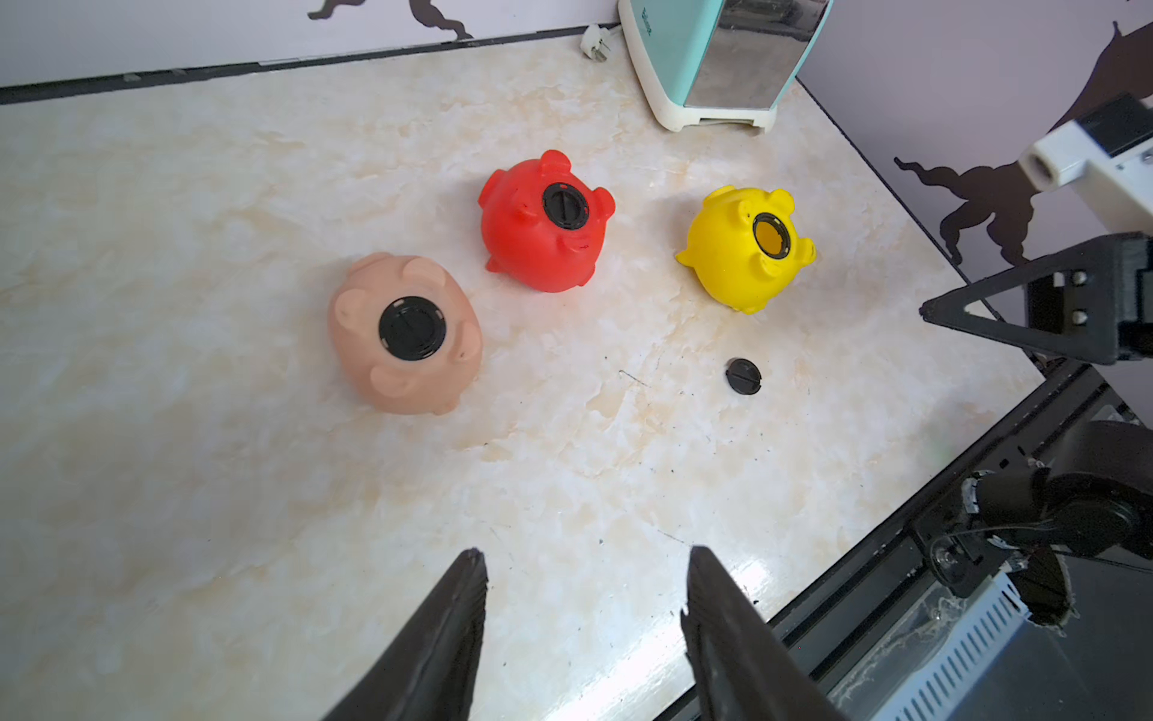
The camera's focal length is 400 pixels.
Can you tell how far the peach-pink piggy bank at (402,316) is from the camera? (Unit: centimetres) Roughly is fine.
Estimated at 28 cm.
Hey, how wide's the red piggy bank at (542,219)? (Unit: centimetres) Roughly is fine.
12 cm wide.
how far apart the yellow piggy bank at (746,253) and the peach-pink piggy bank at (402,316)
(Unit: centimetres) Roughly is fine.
About 30 cm, straight-line.
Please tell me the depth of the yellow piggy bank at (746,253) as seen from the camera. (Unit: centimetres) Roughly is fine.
38 cm.
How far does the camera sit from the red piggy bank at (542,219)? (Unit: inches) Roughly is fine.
13 in, roughly.
